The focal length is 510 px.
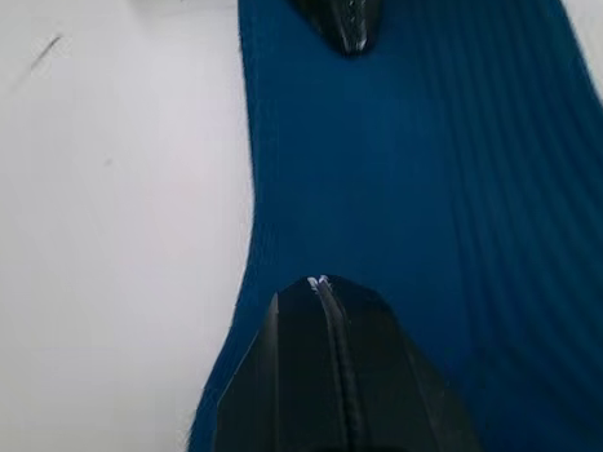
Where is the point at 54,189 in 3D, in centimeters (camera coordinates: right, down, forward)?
(-6.0, -0.9, 11.9)

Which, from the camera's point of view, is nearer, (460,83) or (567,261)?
(567,261)

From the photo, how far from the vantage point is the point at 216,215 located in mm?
116

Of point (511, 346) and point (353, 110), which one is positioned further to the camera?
point (353, 110)

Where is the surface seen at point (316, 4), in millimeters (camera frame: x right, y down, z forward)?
(4, -57, 132)

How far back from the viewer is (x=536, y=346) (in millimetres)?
94

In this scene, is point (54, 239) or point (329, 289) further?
point (54, 239)

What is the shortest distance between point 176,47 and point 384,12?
0.058m

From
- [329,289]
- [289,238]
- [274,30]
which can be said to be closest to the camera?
[329,289]

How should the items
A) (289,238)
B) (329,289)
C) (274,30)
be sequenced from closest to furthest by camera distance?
(329,289)
(289,238)
(274,30)

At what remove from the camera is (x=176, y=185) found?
0.120 meters

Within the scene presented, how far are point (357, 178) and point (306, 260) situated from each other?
2.3 centimetres

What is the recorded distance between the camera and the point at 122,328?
0.103 metres

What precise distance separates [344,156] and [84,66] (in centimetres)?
7.8

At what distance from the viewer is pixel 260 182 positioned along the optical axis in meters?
0.116

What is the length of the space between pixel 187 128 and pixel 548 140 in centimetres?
8.6

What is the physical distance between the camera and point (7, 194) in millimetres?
119

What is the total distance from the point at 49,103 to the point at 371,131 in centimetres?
8.4

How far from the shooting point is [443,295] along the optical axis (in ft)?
0.332

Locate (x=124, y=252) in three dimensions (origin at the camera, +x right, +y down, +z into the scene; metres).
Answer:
(-0.040, 0.006, 0.111)

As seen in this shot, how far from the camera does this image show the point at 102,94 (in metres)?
0.133

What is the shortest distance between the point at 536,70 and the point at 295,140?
62 mm

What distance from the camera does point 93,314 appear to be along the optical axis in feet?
0.345
